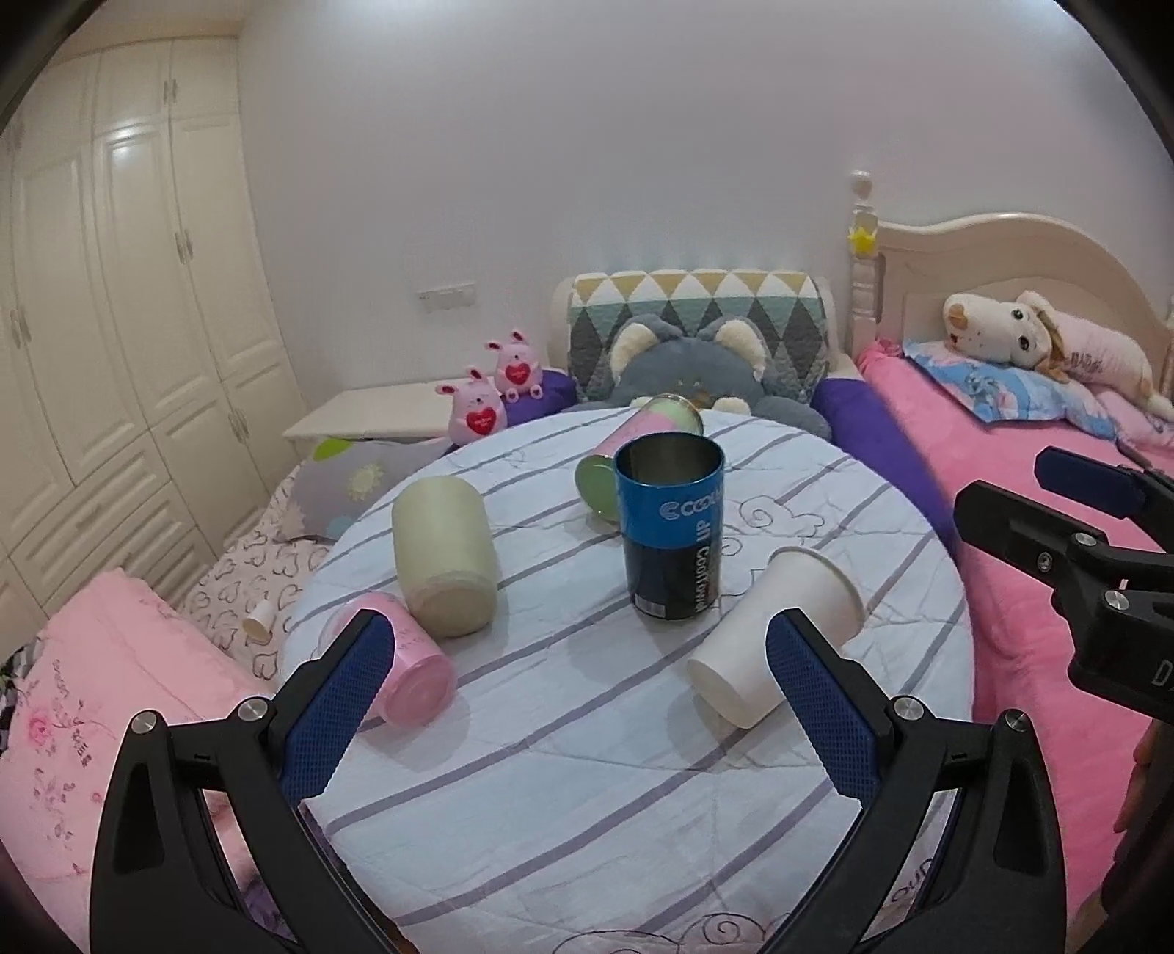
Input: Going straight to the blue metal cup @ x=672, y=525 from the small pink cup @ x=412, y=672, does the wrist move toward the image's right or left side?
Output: right
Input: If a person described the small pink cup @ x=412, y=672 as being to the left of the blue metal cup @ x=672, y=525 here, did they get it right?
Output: yes
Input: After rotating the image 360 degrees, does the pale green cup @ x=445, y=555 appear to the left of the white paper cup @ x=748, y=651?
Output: yes
